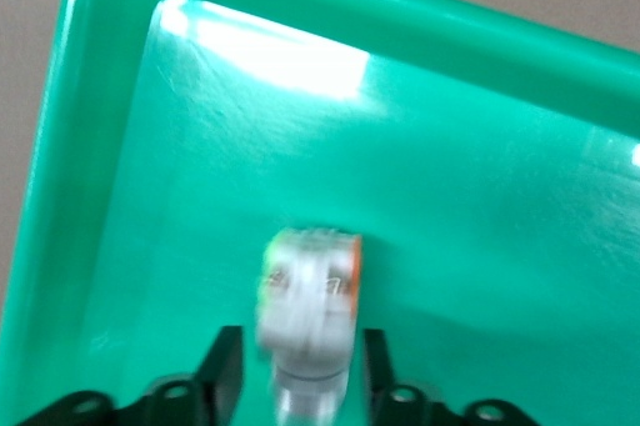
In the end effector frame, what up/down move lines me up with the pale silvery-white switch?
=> 20 millimeters up
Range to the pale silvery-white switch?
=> 156 millimeters
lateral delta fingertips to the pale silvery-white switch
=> 3 millimeters right
